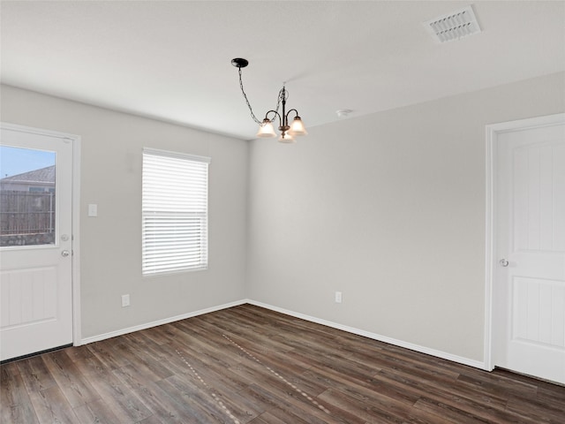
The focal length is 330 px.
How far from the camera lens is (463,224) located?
10.3 ft

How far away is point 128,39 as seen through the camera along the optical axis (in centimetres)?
223

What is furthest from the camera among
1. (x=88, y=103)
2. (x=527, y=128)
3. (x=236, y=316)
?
(x=236, y=316)

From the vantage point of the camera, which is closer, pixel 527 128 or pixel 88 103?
pixel 527 128

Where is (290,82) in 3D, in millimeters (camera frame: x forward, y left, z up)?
(2912, -66, 1129)

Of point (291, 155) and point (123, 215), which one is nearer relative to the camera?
point (123, 215)

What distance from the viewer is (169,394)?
255 centimetres

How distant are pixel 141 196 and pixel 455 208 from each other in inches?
136

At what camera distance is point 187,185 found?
4.52 meters

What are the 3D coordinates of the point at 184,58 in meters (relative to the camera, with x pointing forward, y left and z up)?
(2.50, 0.74, 1.15)

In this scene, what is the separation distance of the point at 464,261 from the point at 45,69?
3996mm

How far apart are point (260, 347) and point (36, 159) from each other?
9.51 feet

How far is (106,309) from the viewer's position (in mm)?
3699

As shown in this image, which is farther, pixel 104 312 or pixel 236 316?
pixel 236 316

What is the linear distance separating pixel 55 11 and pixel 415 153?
124 inches

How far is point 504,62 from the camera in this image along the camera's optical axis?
98.8 inches

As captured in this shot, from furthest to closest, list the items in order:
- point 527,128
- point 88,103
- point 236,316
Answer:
1. point 236,316
2. point 88,103
3. point 527,128

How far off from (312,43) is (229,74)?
825mm

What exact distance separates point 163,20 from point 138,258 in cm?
280

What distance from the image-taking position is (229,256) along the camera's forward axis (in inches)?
197

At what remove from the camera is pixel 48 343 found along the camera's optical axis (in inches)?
129

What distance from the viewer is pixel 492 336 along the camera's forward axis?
2977 millimetres

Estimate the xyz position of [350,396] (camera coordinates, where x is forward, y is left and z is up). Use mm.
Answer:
(2533, -513, -1398)
